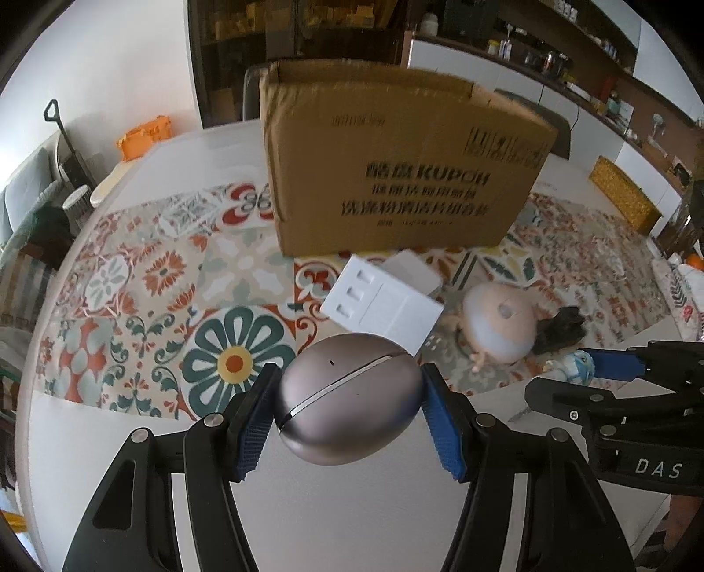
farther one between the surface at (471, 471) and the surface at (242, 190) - the surface at (242, 190)
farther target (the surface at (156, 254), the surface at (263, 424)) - the surface at (156, 254)
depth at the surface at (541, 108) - 51.1 cm
